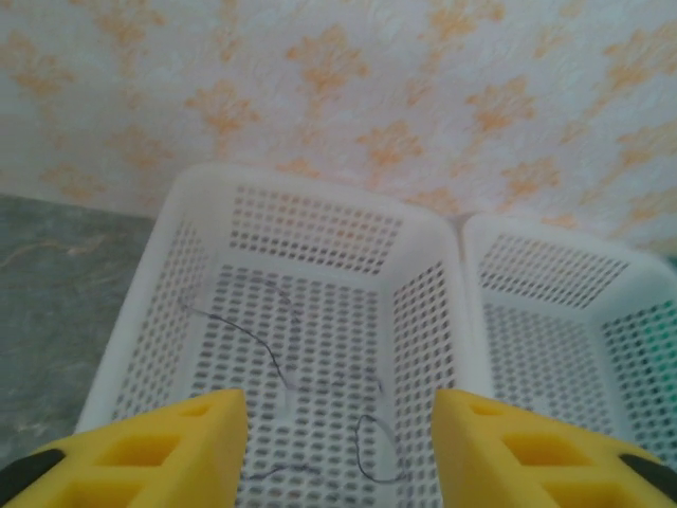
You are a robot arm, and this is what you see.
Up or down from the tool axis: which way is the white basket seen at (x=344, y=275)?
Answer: down
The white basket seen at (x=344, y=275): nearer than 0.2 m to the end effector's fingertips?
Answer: no
